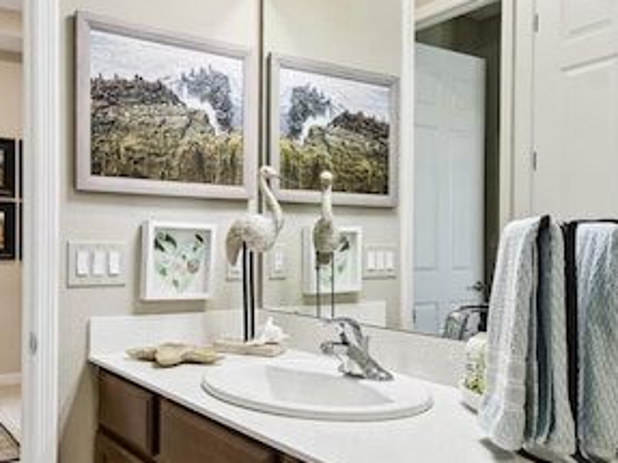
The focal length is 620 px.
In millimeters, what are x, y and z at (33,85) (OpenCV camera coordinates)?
(-740, -391, 1587)

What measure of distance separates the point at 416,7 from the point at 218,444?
1159 mm

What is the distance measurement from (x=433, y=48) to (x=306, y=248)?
0.67 m

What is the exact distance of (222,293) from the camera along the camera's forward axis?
194 cm

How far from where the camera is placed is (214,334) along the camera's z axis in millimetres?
1899

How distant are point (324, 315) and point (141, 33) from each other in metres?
0.98

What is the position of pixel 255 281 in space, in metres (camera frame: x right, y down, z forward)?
(-0.18, 0.16, 2.00)

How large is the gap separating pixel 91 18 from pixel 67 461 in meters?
1.22

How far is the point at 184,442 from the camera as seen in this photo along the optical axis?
1.29m

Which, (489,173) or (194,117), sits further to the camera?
(194,117)

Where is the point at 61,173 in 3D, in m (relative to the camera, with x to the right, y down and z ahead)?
(-0.67, -0.16, 1.61)

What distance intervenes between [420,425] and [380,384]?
0.28 metres

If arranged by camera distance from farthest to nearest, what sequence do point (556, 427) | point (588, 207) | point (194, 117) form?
point (194, 117) > point (588, 207) > point (556, 427)

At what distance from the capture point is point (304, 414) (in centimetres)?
116

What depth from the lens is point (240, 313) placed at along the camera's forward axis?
1.98 metres

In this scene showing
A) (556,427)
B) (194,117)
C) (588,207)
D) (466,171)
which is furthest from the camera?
(194,117)

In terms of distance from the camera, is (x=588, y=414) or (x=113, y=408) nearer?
(x=588, y=414)

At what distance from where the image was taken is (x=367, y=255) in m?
1.78

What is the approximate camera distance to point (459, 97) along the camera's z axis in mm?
1538

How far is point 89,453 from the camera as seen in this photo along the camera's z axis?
1.67 m

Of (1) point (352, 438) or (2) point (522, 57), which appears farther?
(2) point (522, 57)

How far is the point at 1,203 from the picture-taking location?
457 cm

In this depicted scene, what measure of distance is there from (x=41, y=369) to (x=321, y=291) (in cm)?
82
